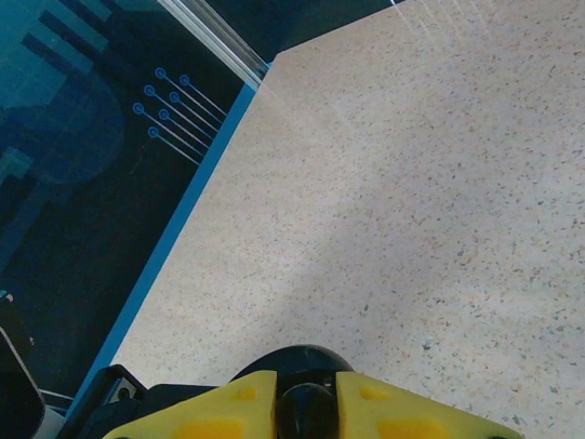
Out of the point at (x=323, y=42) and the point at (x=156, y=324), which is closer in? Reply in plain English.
Of the point at (x=323, y=42) and the point at (x=156, y=324), the camera is closer to the point at (x=156, y=324).

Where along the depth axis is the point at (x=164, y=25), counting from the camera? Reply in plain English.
The point at (x=164, y=25) lies at roughly 727 mm from the camera.

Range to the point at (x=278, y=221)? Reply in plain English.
The photo places the point at (x=278, y=221) at a depth of 493 mm.

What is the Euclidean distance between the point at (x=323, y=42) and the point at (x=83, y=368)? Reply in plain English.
The estimated distance from the point at (x=83, y=368) to the point at (x=323, y=42) is 629 mm.

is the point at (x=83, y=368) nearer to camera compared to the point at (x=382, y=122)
no

